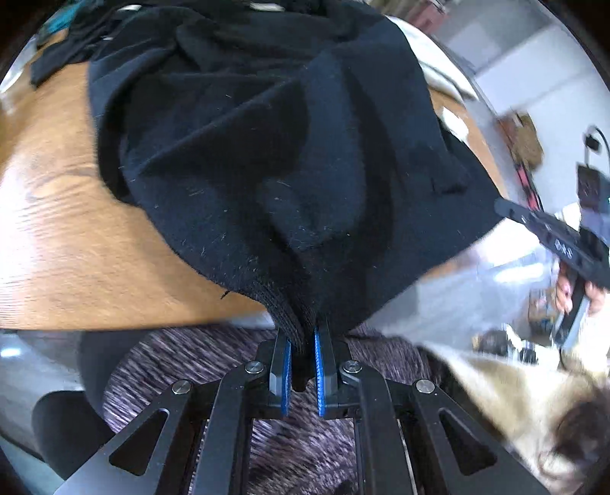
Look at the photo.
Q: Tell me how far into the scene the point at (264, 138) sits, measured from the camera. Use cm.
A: 12.9 centimetres.
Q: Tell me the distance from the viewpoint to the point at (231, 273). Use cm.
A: 10.5 centimetres.
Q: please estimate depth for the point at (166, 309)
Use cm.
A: 13.2 centimetres.
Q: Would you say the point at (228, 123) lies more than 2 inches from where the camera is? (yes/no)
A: Yes.
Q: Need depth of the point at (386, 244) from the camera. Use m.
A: 0.156 metres.
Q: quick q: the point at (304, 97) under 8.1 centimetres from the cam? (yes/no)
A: No.
